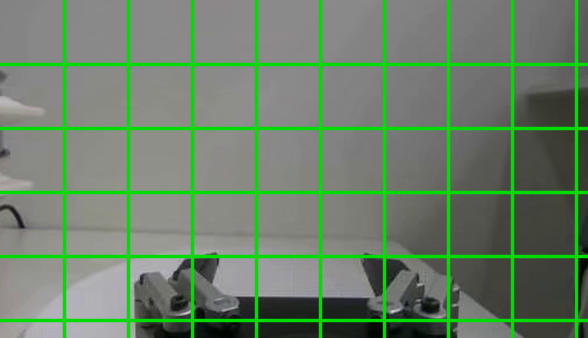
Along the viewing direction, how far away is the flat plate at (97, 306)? 331 millimeters
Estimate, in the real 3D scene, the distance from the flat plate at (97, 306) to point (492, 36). 709 millimeters
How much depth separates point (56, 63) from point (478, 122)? 112 millimeters
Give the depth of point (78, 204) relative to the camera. 600 millimeters
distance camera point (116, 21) 576 millimeters
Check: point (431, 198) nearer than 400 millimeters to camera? No
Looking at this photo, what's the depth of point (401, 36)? 642 millimeters
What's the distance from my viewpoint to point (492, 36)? 666 millimeters
